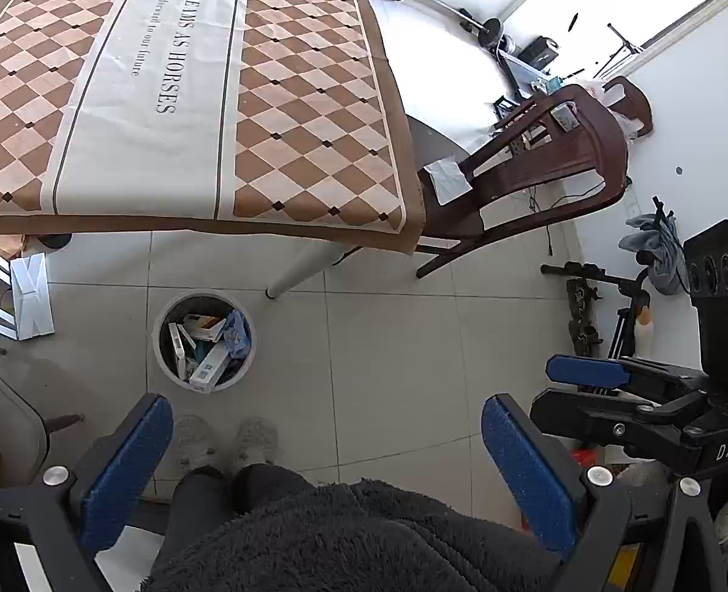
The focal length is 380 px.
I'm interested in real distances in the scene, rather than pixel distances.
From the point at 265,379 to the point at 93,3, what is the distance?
105.0 centimetres

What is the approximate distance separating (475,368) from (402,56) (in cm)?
169.6

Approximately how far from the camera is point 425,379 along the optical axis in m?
1.33

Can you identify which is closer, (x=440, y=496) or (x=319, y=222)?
(x=319, y=222)

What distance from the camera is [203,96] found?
447mm

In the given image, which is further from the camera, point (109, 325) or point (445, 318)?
point (445, 318)

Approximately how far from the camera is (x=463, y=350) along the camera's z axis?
4.751ft

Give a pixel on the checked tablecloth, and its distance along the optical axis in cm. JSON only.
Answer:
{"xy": [163, 72], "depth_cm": 42.2}

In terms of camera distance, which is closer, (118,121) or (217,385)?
(118,121)

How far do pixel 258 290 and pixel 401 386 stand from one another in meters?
0.58

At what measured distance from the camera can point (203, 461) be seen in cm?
92.6

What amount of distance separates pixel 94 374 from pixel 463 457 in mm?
1297

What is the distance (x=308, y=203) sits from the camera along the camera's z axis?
1.601ft

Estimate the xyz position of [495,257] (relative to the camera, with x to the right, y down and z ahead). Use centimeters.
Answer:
(61.1, -17.2, 167.6)

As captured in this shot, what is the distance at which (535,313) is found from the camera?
68.05 inches

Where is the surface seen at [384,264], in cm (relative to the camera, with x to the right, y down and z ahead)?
(7.5, -11.3, 136.7)

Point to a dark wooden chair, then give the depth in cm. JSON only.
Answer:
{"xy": [524, 176], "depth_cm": 101.2}

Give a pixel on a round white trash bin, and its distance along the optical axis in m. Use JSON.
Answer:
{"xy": [166, 366], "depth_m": 0.726}

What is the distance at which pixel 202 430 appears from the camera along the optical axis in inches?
37.39

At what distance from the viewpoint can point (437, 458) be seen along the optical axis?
50.25 inches
